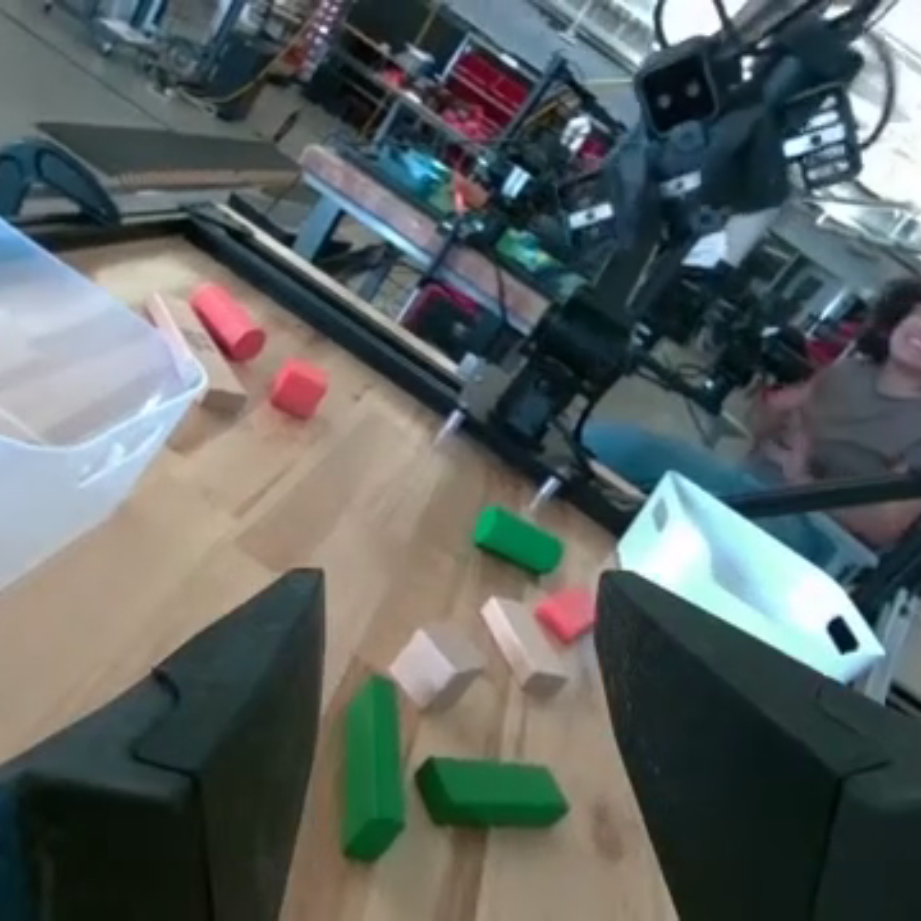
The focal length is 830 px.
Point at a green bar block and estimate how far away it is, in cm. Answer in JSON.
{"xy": [482, 794], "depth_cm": 36.0}
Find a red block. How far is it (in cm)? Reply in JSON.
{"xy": [566, 605], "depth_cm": 57.3}
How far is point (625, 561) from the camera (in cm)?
72.6
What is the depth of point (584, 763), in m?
0.450
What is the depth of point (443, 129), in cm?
458.6
